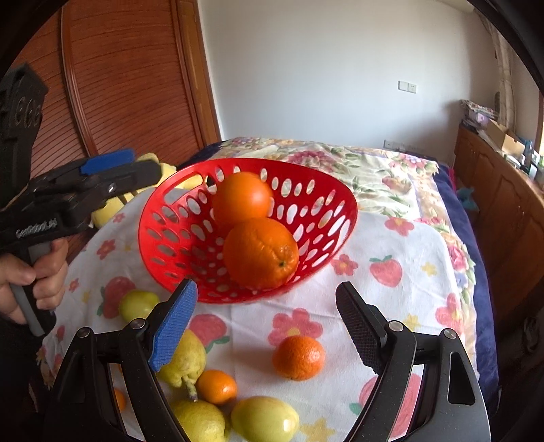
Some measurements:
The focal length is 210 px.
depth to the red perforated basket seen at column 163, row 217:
247 mm
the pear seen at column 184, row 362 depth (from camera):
135 mm
